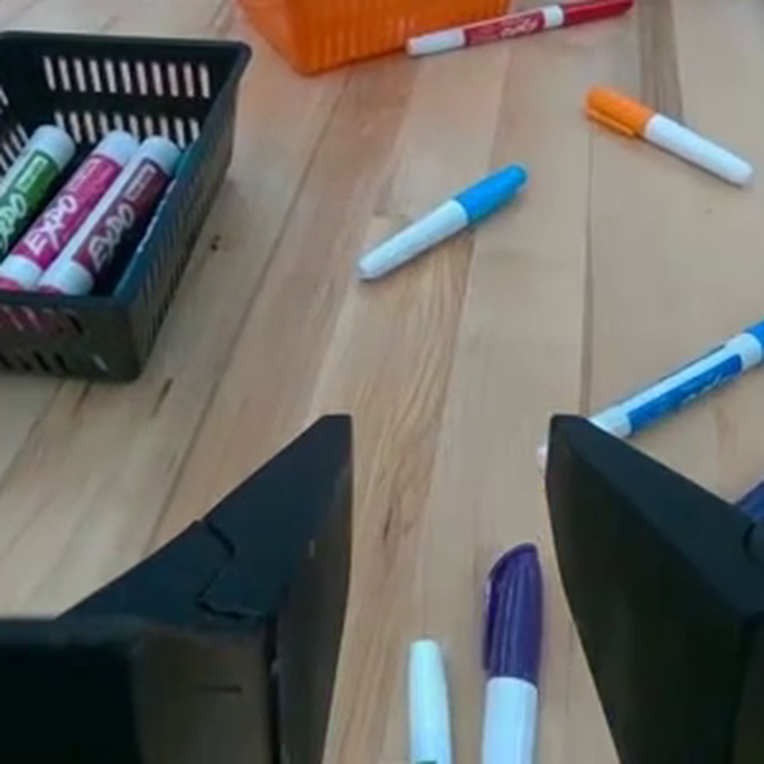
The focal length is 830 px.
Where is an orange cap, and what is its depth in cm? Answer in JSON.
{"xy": [615, 110], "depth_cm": 37.7}
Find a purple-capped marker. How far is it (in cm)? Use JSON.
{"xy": [513, 635], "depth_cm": 20.8}
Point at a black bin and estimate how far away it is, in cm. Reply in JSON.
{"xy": [87, 85], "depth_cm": 35.1}
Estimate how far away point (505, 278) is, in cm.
31.3
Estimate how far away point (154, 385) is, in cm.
28.0
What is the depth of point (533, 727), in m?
0.196
